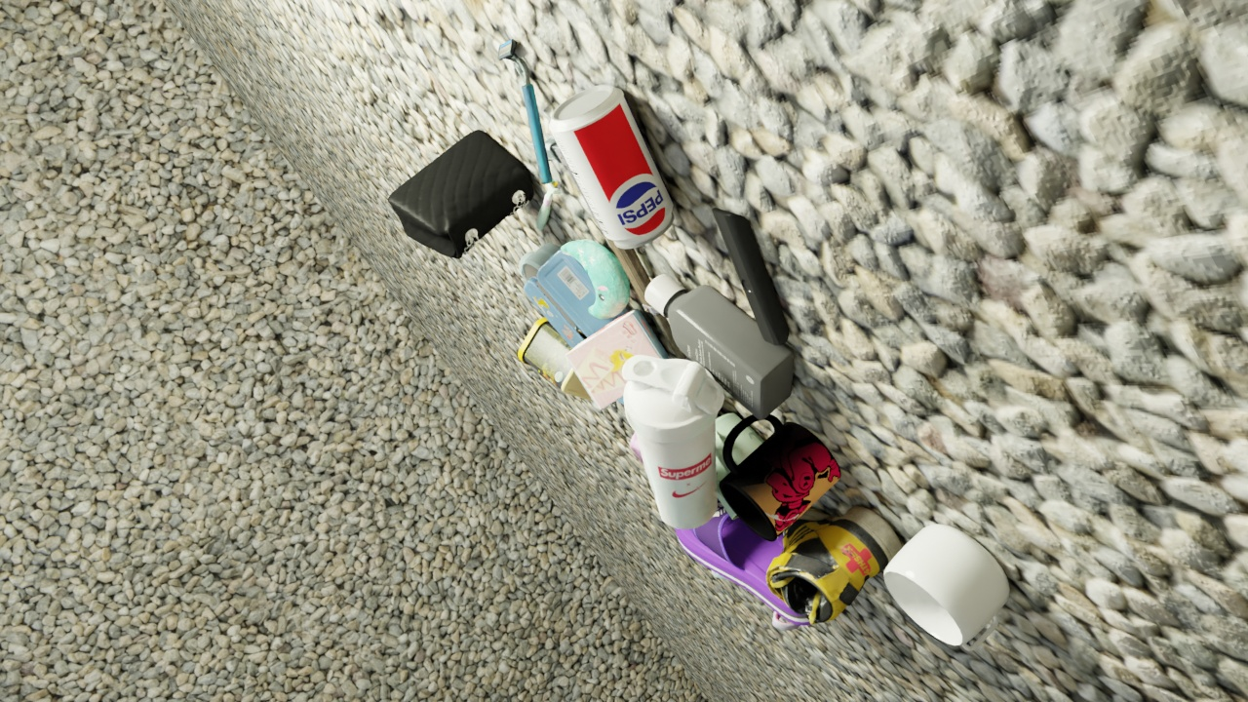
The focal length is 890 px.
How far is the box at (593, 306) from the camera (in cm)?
113.9
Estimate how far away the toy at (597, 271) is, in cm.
106.1
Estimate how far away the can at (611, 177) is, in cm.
79.4
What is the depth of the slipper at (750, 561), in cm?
117.5
